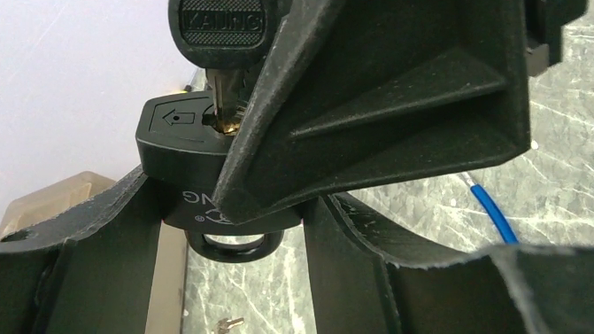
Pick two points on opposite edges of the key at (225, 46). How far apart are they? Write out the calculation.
Physical span ~ 2.2 cm
Edge pixels: (176, 46), (270, 46)
Apparent span = 270 - 176 = 94 px
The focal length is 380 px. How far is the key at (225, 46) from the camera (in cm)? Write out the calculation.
Distance from the camera = focal length * physical span / apparent span = 380 * 2.2 / 94 = 8.9 cm
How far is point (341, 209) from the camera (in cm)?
9.4
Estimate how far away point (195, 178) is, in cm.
11.3
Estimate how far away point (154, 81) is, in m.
0.789
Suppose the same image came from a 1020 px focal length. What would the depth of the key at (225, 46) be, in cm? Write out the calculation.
Distance from the camera = focal length * physical span / apparent span = 1020 * 2.2 / 94 = 23.9 cm
